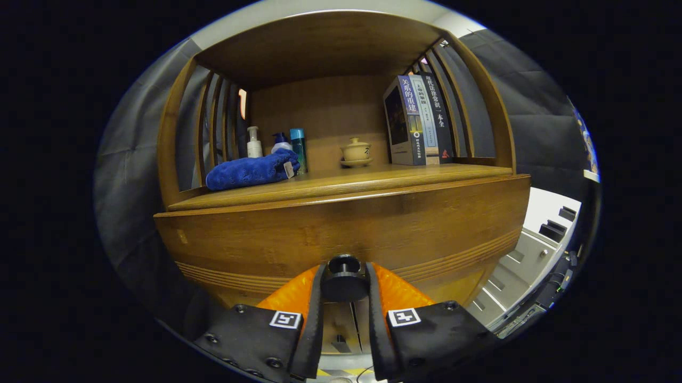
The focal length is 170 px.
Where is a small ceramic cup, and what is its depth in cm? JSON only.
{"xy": [356, 150], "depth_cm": 46.1}
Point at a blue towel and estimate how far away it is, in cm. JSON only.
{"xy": [245, 172], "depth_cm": 28.7}
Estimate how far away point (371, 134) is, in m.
0.543
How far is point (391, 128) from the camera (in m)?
0.458
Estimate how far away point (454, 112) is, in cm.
30.3
